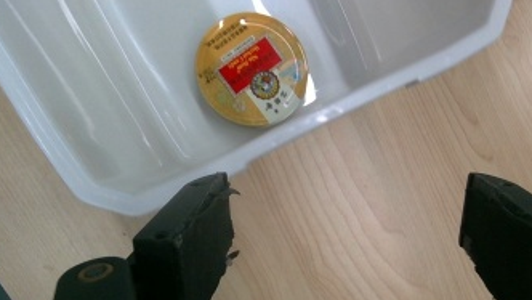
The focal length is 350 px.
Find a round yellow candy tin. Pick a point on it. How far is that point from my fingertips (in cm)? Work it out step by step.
Where the fingertips would meet: pixel (345, 196), depth ≈ 11.2 cm
Round yellow candy tin: pixel (252, 60), depth ≈ 21.3 cm
Forward = object depth - fingertip depth = 21.3 - 11.2 = 10.1 cm
Right of the fingertips ≈ -4.9 cm
Down from the fingertips ≈ -7.7 cm
Straight-line distance = sqrt(forward^2 + right^2 + down^2) = sqrt(10.1^2 + (-4.9)^2 + (-7.7)^2) = 13.6 cm
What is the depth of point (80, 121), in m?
0.220
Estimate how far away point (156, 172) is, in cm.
23.3
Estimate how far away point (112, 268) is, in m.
0.064
